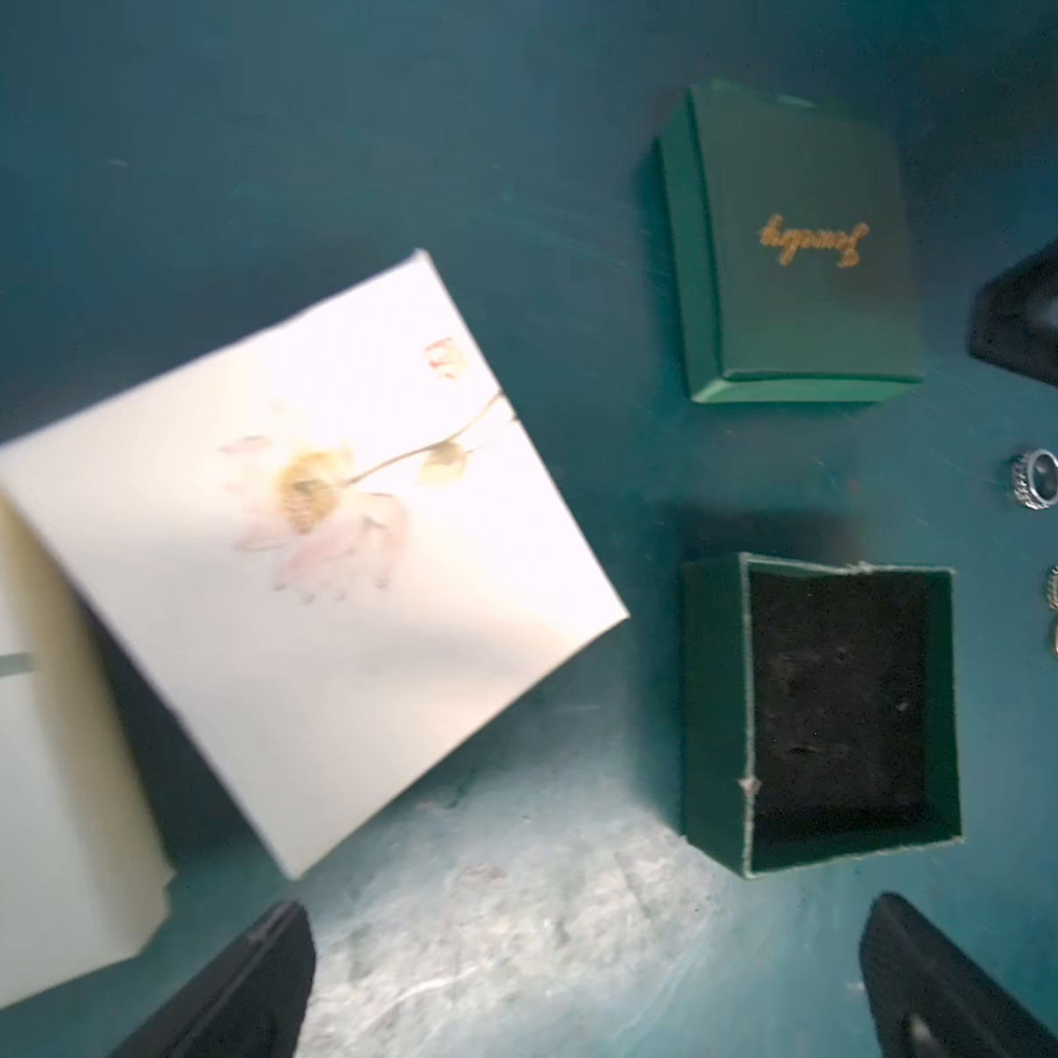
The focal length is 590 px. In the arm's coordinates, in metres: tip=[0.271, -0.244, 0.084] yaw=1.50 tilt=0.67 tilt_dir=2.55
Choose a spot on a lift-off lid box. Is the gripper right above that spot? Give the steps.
Lift-off lid box: at (714, 715)
Where the gripper would land: (492, 787)
Gap right in the image ≈ 0.059 m
Gap up in the image ≈ 0.017 m
Image right, in the arm's axes = (cos(yaw), sin(yaw)) = (cos(1.50), sin(1.50)) = (0.071, 0.997)
Image up, in the arm's axes = (-sin(yaw), cos(yaw)) = (-0.997, 0.071)
Move = gap right * image right + gap up * image up = 0.059 * (0.071, 0.997) + 0.017 * (-0.997, 0.071) = (-0.013, 0.060) m
Target = tip + move = (0.271, -0.244) + (-0.013, 0.060) = (0.258, -0.184) m
Length of the move = sqrt((-0.013)^2 + 0.060^2) = 0.061 m
Lined up (within 0.02 m)? 0.061 >= 0.02, so no
